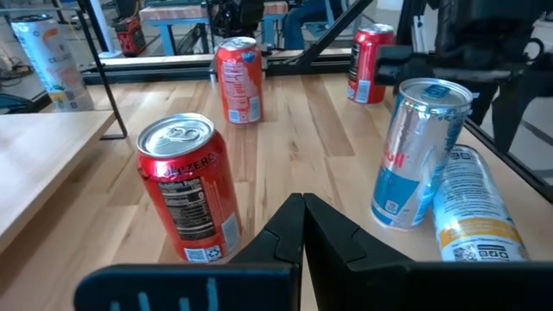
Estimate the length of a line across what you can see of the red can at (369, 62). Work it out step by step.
Physical size ≈ 12.6 cm
Edges: (362, 103), (377, 23)
Size in the image = √((377 − 362)² + (103 − 23)²) = 81 px
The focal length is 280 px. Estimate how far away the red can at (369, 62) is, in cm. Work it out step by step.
Distance = focal length × physical size ÷ size in the image = 280 × 12.6 ÷ 81 = 43.6 cm
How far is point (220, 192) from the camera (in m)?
0.210
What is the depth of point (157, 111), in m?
0.504
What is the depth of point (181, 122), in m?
0.209
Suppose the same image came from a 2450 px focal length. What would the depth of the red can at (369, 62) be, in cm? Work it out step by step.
Distance = focal length × physical size ÷ size in the image = 2450 × 12.6 ÷ 81 = 381.1 cm
